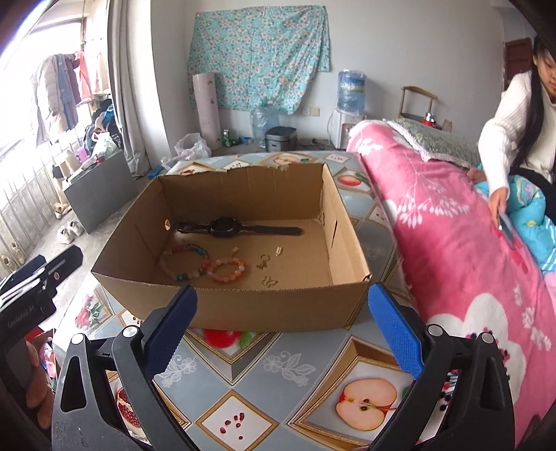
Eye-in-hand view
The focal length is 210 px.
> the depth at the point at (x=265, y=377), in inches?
7.9 inches.
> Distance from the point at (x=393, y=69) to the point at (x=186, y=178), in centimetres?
218.8 centimetres.
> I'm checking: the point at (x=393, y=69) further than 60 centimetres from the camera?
Yes.
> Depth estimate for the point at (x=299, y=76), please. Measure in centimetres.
162.9 centimetres.
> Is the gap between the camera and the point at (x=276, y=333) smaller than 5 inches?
No.
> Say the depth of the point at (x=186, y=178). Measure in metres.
0.341 metres.
